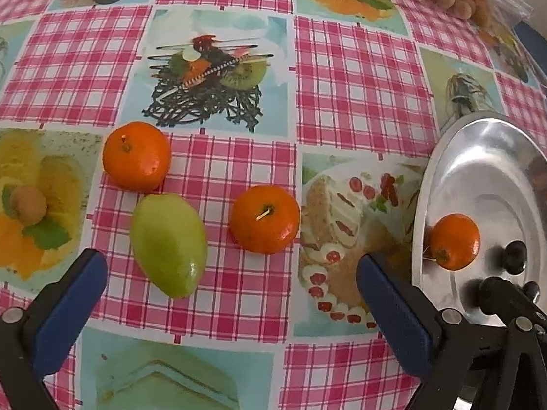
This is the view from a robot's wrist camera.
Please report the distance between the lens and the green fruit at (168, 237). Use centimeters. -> 13.3
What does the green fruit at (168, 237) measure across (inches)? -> 1.4
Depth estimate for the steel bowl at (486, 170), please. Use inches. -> 7.2
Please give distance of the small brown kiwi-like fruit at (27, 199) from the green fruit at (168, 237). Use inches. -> 3.7
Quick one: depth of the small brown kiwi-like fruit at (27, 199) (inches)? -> 5.8
